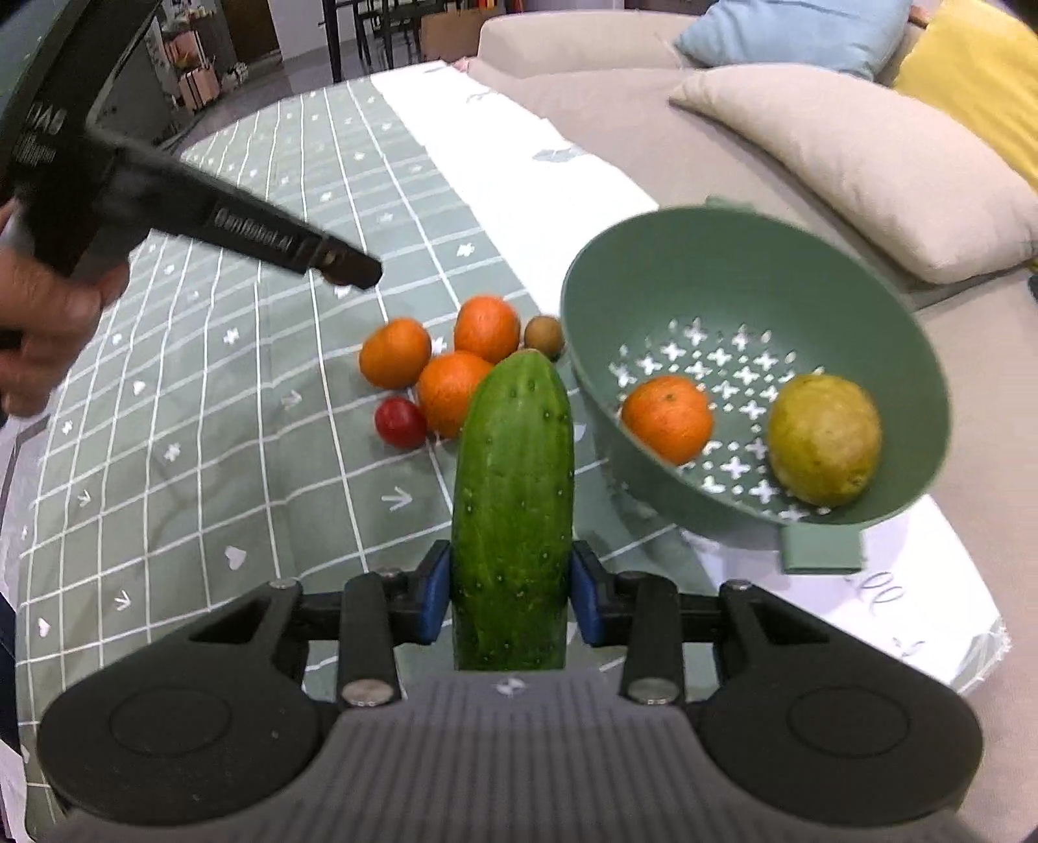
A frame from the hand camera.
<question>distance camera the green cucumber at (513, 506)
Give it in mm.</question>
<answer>125 millimeters</answer>
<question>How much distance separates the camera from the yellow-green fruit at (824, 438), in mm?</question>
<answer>184 millimeters</answer>
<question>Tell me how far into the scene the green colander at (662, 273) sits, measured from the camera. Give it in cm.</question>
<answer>26.4 centimeters</answer>
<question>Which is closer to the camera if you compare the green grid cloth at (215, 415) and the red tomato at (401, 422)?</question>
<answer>the red tomato</answer>
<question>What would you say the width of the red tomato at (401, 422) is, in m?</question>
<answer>0.026 meters</answer>
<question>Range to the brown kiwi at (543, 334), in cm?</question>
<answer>27.8 centimeters</answer>
